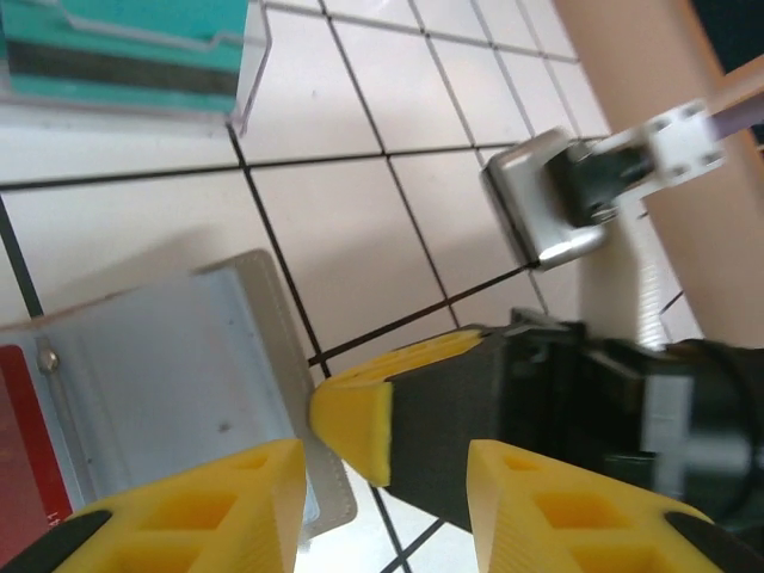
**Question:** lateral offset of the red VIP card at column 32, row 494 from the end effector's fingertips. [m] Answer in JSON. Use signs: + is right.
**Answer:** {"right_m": -0.097}

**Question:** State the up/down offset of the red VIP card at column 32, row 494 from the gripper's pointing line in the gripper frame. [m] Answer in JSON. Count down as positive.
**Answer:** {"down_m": 0.036}

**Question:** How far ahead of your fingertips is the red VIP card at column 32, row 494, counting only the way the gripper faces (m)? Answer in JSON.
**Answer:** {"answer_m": 0.021}

